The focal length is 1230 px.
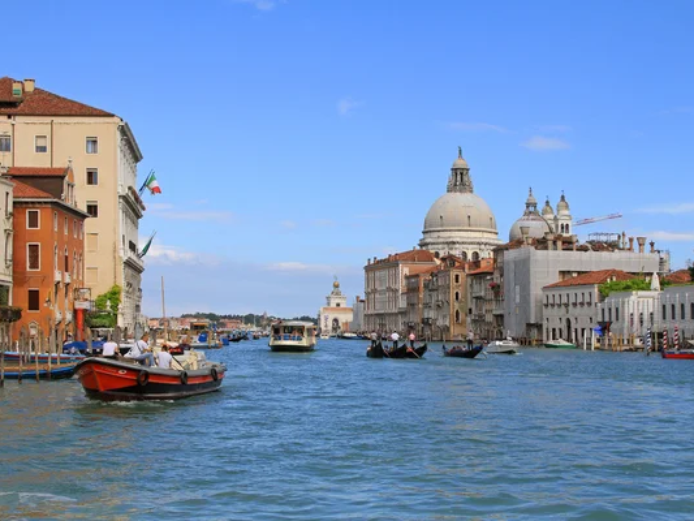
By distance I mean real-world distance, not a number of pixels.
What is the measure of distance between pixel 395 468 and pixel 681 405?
39.6 ft

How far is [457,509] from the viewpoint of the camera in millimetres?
12749

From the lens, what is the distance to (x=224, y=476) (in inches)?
585

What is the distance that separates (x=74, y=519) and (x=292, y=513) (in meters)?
2.15

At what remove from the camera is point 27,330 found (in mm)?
40428

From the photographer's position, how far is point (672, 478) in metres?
14.9

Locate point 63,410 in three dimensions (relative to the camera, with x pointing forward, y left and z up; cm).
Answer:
(2235, 514, -272)

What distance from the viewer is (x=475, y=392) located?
30.1 m

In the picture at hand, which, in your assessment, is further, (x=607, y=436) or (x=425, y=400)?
(x=425, y=400)

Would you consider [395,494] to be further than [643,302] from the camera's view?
No

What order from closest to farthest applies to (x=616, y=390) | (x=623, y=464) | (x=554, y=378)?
(x=623, y=464)
(x=616, y=390)
(x=554, y=378)

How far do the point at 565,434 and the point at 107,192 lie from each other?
131ft

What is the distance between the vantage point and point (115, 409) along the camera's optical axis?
903 inches

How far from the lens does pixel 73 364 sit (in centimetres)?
3160

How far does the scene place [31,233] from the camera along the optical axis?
1645 inches

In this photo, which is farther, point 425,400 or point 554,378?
point 554,378

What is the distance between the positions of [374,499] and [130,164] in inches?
2106

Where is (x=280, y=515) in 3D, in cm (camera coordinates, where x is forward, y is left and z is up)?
(1244, 67, -257)

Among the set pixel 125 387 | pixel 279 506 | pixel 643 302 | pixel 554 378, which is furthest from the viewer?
pixel 643 302

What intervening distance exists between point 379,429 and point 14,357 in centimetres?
1666

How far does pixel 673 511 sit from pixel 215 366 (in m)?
17.5

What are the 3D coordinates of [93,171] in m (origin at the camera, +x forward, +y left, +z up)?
(56.31, 11.58, 4.07)

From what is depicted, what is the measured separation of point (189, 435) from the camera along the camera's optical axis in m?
19.1
